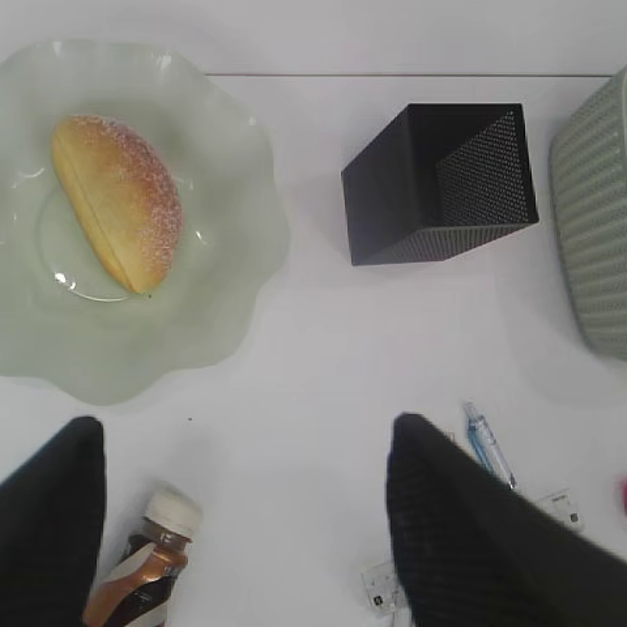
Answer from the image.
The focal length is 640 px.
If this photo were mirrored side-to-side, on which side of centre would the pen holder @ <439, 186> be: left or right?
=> left
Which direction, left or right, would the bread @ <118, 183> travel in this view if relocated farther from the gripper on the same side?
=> left
